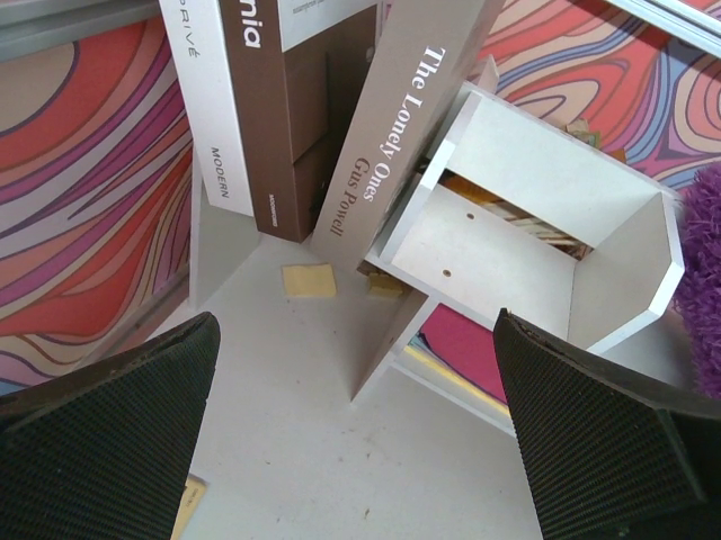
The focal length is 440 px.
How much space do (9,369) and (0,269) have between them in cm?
13.0

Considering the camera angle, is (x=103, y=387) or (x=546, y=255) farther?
(x=546, y=255)

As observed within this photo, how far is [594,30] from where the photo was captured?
568 millimetres

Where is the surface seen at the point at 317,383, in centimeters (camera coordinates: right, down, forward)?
(-5.6, 14.5, 56.5)

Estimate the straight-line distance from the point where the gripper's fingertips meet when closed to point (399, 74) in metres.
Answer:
0.16

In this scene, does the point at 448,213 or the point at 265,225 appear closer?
the point at 265,225

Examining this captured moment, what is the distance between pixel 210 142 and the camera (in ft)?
1.04

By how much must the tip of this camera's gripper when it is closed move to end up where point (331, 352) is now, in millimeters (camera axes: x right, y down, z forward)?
(-37, 95, 450)

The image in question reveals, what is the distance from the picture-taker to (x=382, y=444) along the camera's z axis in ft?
1.77

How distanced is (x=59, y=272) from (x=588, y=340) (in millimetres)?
493

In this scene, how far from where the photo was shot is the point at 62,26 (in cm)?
27.5

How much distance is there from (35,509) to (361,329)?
57.7 centimetres

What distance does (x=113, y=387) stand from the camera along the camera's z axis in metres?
0.09

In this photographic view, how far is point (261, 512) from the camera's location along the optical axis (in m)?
0.45

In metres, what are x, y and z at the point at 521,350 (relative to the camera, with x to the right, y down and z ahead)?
(0.045, 0.023, 0.125)

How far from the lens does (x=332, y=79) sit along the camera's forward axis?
321mm

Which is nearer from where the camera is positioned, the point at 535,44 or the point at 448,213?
the point at 448,213

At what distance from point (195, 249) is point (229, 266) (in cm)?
12.1

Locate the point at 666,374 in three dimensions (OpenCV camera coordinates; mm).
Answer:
(284, 97, 406)

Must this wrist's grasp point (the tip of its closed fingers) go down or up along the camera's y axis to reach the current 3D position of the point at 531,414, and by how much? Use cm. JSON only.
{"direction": "down", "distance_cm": 2.1}

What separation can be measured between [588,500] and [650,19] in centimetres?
61.6

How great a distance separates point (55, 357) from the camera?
19.36 inches

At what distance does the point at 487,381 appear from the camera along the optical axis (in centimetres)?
47.7

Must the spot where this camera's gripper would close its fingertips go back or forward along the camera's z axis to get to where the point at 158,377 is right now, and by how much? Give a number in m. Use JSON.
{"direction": "back", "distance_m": 0.046}

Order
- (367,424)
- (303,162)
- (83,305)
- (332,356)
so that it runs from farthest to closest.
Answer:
(332,356) > (367,424) > (83,305) > (303,162)

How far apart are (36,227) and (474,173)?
0.41m

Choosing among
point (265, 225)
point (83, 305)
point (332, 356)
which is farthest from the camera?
point (332, 356)
